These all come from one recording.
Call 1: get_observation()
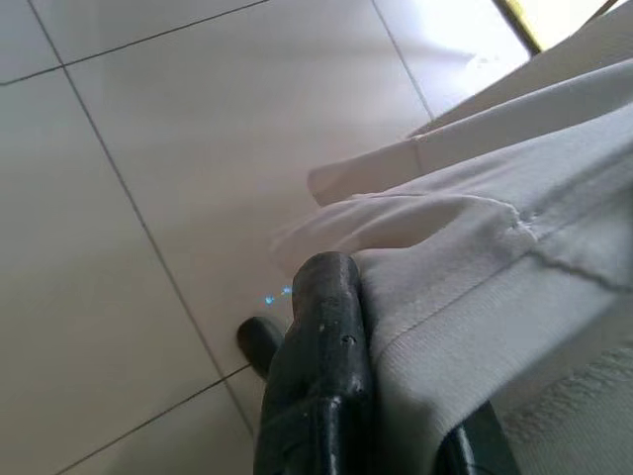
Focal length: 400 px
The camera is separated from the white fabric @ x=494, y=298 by 6.4 centimeters.
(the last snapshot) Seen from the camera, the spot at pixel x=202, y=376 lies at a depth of 64.8 centimeters.
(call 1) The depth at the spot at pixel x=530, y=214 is 7.0 centimeters.
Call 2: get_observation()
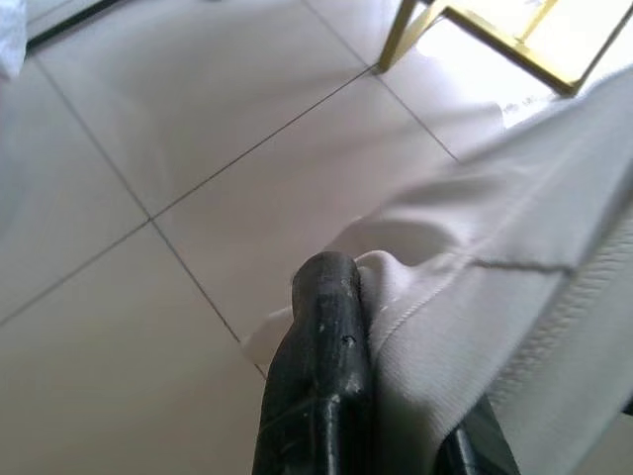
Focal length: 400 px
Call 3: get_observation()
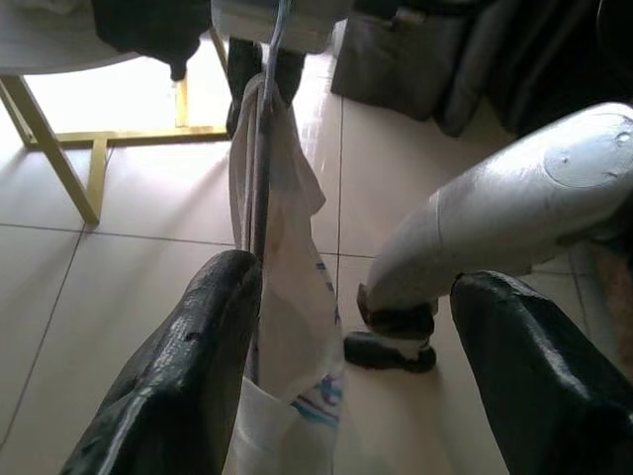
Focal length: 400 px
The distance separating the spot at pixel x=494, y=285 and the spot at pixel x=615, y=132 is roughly 21.5 centimeters.
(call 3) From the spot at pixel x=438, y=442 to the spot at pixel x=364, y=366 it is 21.0 centimeters.
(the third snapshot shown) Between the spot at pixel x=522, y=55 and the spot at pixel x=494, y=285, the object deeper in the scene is the spot at pixel x=522, y=55.
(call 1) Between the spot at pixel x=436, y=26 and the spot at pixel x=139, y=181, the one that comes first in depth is the spot at pixel x=139, y=181.
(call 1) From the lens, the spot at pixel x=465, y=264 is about 6.9 centimeters away.
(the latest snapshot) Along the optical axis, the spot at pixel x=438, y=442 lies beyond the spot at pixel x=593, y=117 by 55.3 centimeters.
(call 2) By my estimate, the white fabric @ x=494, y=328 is 6.7 centimeters from the camera.
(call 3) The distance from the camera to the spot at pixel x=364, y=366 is 84.0 centimeters.
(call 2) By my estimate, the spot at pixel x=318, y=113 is 85.4 centimeters from the camera.
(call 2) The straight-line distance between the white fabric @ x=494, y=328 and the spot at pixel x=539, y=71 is 107.2 centimeters.
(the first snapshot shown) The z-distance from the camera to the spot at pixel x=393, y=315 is 6.7 centimeters.
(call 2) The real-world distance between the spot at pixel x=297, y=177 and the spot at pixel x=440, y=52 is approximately 45.3 centimeters.
